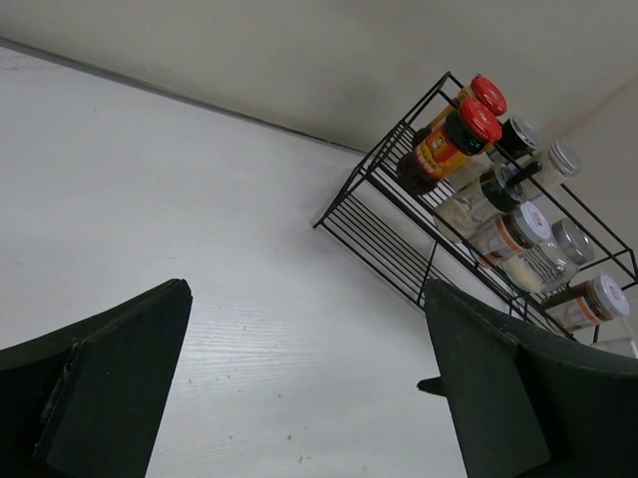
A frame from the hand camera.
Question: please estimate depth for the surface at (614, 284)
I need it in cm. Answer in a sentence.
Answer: Relative to the camera, the surface at (614, 284) sits at a depth of 55.3 cm.

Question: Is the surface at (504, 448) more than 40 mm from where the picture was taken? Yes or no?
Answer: yes

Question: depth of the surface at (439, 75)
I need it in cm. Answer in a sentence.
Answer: The camera sees the surface at (439, 75) at a depth of 68.7 cm.

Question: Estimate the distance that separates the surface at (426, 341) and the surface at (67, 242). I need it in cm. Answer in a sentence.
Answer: The distance from the surface at (426, 341) to the surface at (67, 242) is 51.8 cm.

